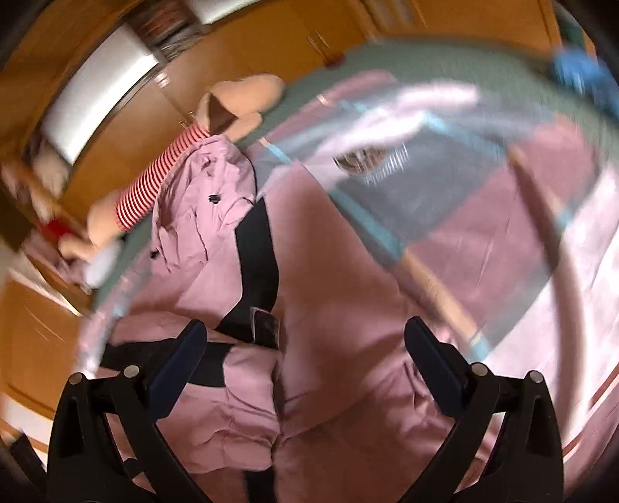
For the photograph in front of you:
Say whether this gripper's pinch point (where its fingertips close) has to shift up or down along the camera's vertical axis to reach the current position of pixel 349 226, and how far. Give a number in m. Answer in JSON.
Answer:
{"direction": "up", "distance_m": 0.063}

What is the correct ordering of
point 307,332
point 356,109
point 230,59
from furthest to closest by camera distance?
point 230,59
point 356,109
point 307,332

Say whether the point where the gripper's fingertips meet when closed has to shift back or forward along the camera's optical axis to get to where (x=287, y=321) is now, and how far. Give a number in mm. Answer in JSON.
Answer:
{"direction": "forward", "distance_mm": 75}

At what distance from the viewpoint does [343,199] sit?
0.997ft

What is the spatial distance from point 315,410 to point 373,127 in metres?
0.411

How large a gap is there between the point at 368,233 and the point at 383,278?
0.248 feet

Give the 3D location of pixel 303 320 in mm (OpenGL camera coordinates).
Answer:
(-2, -58, -196)

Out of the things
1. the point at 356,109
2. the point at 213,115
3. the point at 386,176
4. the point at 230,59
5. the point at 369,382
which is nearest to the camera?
the point at 369,382

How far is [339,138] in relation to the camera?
0.391 m

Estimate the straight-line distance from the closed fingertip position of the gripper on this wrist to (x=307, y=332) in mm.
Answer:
67

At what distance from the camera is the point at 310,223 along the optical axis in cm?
23.9

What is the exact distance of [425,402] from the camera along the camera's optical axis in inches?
4.95

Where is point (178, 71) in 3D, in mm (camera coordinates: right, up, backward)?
(-592, 839, -738)

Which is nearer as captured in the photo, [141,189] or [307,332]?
[307,332]

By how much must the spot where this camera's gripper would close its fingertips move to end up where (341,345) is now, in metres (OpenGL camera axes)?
(0.025, -0.034, -0.040)

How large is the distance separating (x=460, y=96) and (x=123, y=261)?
3.785 feet

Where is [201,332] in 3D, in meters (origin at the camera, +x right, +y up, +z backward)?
(-0.047, -0.036, -0.095)

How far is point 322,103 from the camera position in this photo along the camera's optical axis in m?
0.565

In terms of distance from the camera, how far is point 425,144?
28.6 cm

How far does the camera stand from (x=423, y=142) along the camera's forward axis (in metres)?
0.290

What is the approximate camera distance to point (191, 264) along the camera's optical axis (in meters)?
0.356

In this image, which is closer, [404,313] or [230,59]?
[404,313]

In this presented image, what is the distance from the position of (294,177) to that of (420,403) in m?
0.264

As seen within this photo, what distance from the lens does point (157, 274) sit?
15.04 inches

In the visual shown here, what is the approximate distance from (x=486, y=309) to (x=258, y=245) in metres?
0.226

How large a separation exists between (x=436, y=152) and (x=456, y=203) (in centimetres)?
9.9

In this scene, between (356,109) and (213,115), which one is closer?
(356,109)
